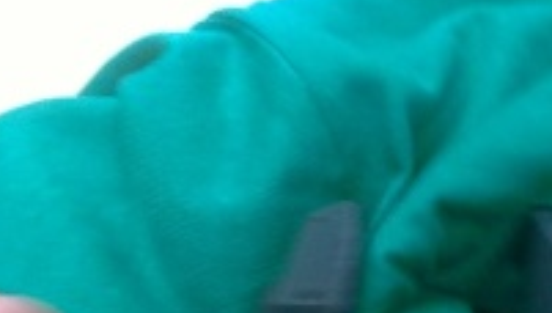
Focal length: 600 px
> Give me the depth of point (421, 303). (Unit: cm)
9.1 cm.
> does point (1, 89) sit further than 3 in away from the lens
Yes.
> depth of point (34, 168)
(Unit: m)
0.114 m.
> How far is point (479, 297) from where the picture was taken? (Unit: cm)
9.1 cm.
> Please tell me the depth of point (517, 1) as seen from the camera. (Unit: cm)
12.6 cm.
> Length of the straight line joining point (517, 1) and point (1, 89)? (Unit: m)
0.145 m.
